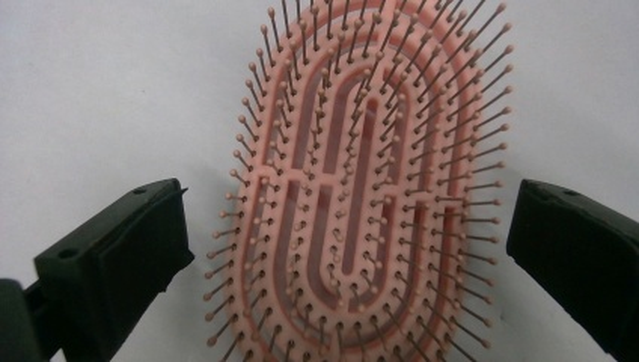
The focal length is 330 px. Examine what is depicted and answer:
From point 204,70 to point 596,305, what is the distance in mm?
123

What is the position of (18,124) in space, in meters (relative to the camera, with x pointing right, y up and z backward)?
(-0.102, 0.019, -0.110)

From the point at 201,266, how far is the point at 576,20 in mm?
157

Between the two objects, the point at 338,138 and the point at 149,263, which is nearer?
the point at 149,263

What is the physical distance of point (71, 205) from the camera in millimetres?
107

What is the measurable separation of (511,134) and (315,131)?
6.9cm

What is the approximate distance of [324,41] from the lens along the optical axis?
99 millimetres

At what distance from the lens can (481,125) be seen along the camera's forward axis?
0.112m

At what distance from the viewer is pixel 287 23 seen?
0.115 m

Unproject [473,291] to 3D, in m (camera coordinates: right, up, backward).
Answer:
(0.049, -0.035, -0.104)

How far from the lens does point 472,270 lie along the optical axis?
10.5cm

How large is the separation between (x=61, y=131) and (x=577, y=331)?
182mm

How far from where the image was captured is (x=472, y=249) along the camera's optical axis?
106 millimetres

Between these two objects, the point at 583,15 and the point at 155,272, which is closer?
the point at 155,272

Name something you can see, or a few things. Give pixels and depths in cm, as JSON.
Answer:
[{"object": "pink hairbrush", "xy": [362, 187], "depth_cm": 9.6}]

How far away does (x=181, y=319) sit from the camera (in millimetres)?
102

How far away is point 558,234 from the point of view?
0.068 m

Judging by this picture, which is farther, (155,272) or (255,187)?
(255,187)
